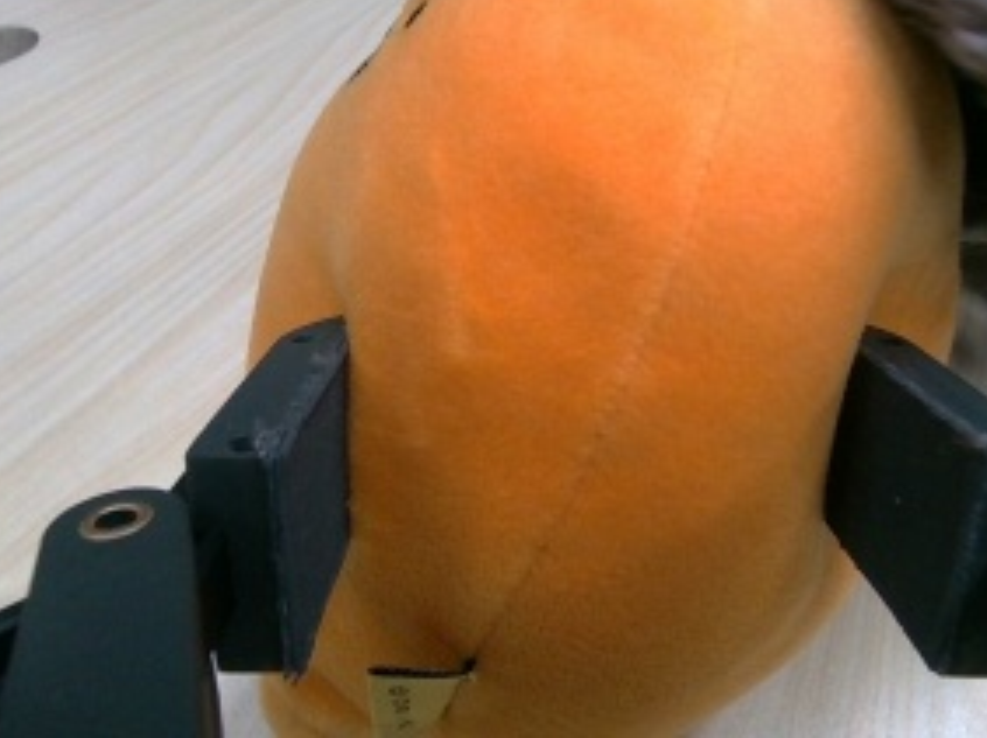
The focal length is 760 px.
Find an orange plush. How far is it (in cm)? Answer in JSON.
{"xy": [624, 194], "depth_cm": 7.3}
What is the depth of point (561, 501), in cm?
7.7
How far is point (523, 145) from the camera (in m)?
0.076
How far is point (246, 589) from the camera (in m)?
0.068
